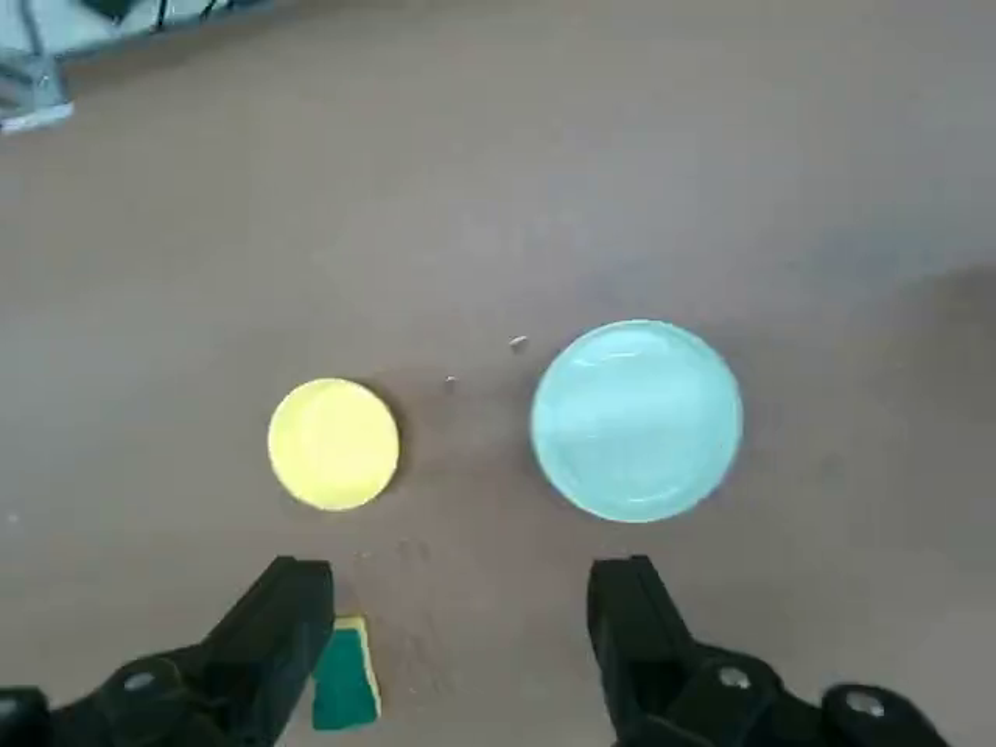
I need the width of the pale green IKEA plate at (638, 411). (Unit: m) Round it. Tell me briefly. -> The pale green IKEA plate at (638, 411) is approximately 0.18m in width.
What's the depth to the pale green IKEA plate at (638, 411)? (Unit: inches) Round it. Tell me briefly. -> The pale green IKEA plate at (638, 411) lies at roughly 22in from the camera.
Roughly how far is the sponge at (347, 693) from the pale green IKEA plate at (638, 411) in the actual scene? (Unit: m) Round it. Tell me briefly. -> From the sponge at (347, 693) to the pale green IKEA plate at (638, 411) it is 0.39m.
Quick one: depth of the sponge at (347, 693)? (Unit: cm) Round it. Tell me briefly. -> The estimated depth of the sponge at (347, 693) from the camera is 58cm.
